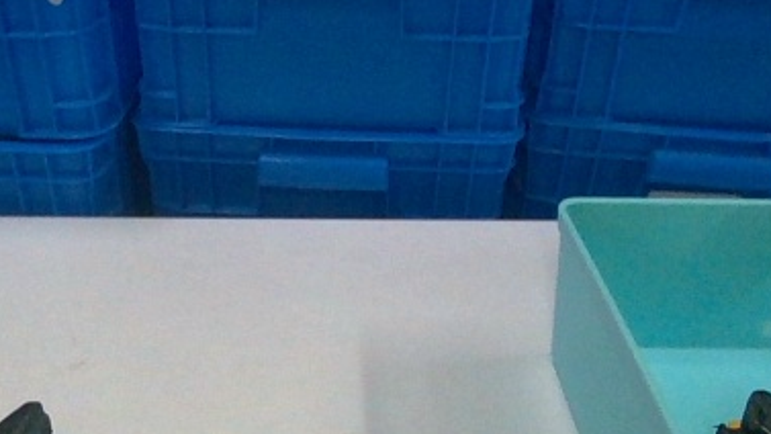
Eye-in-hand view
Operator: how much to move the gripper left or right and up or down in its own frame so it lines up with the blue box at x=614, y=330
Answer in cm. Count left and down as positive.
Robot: (-11.8, 15.1)
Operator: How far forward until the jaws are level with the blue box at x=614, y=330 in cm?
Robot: 21.2
